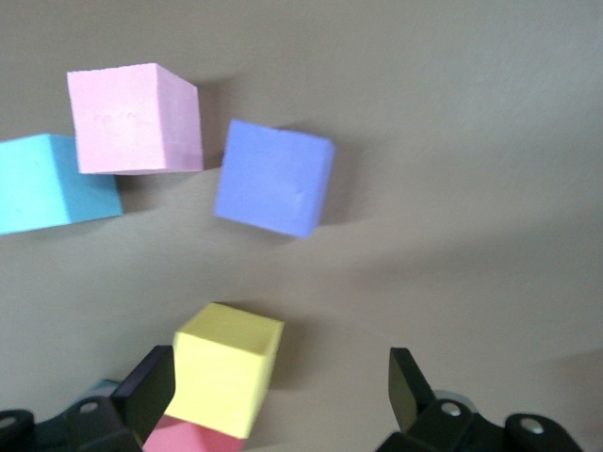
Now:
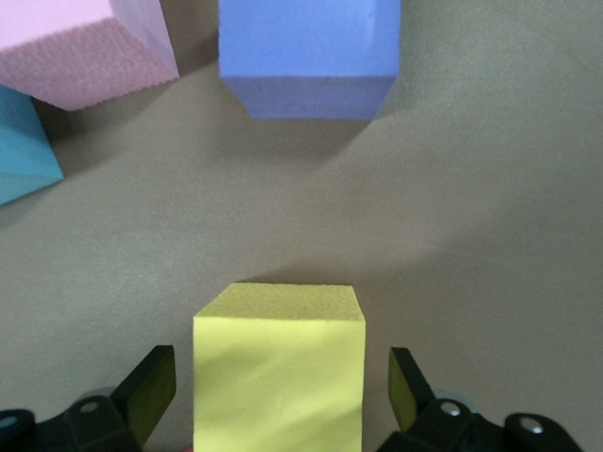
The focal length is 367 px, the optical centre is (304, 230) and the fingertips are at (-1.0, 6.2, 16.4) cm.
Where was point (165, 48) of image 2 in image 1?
[196, 156]
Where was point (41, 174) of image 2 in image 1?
[109, 213]
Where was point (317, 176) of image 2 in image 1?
[274, 252]
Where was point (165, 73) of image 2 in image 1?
[194, 169]
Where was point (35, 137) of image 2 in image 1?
[110, 190]
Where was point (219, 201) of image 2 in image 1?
[212, 251]
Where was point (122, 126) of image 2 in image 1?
[163, 191]
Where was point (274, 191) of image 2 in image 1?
[247, 254]
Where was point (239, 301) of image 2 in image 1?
[208, 323]
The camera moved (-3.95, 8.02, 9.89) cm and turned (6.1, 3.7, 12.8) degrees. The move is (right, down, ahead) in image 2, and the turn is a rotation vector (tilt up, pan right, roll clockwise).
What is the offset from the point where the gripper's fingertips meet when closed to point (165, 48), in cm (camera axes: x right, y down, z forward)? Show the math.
In image 1: (196, 156)
Lens distortion: small
Corrected for the turn = (196, 156) rotated by (-6.1, -3.7, -12.8) degrees = (162, 223)
Parallax in y = 223 - 48 = 175 px
Pixels from centre = 223 - 230 = -7 px
Depth = (focal length · move down - pixels from centre · move ahead) / parallax = (367 · 8.02 - (-7) · 9.89) / 175 = (2943.34 - (-69.23)) / 175 = 3012.57 / 175 = 17.2 cm
Right of the camera = (x - centre x) · depth / focal length = (165 - 304) · 17.2 / 367 = -6.5 cm
Down from the camera = (y - centre y) · depth / focal length = (48 - 230) · 17.2 / 367 = -8.5 cm
Offset = (right, down, depth) - fingertips = (-6.5, -8.5, 17.2) - (-1.0, 6.2, 16.4) = (-5.5, -14.7, 0.8) cm
Between the fingers? no
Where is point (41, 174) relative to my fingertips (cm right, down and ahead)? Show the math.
In image 1: (109, 213)
Lens distortion: small
Corrected for the turn = (109, 213) rotated by (-6.1, -3.7, -12.8) degrees = (82, 300)
Parallax in y = 300 - 174 = 126 px
Pixels from centre = 300 - 230 = 70 px
Depth = (focal length · move down - pixels from centre · move ahead) / parallax = (367 · 8.02 - 70 · 9.89) / 126 = (2943.34 - 692.3) / 126 = 2251.04 / 126 = 17.9 cm
Right of the camera ≈ -13.0 cm
Down from the camera ≈ -2.7 cm
Offset = (right, down, depth) - fingertips = (-13.0, -2.7, 17.9) - (-1.0, 6.2, 16.4) = (-12.0, -8.9, 1.5) cm
Between the fingers? no
